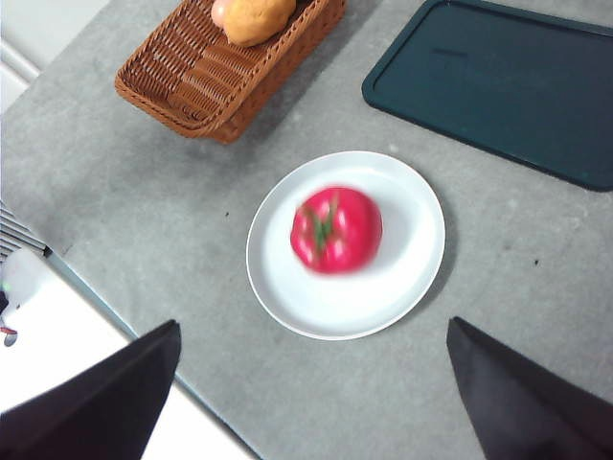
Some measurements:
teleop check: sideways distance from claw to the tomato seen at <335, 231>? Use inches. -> Right by 0.7in
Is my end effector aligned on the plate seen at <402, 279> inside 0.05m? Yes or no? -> No
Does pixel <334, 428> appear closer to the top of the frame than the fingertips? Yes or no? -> No
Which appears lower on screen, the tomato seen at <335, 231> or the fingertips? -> The fingertips
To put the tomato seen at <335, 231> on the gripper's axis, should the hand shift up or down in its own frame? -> Down
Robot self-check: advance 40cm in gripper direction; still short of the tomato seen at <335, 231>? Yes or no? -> No
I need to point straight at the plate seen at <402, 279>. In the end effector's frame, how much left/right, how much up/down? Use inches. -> Right by 3.0in, down by 4.1in
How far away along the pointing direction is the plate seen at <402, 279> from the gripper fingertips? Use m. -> 0.227m
